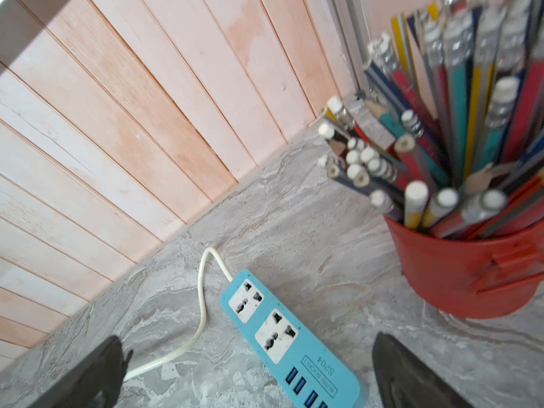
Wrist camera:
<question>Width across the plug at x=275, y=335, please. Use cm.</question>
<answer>About 3.3cm, judging by the image.</answer>
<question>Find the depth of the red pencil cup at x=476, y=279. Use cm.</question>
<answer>15.8cm, roughly.</answer>
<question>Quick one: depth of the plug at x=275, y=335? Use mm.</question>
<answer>252mm from the camera.</answer>
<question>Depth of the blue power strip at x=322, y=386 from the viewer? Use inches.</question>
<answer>Estimated at 8.3in.</answer>
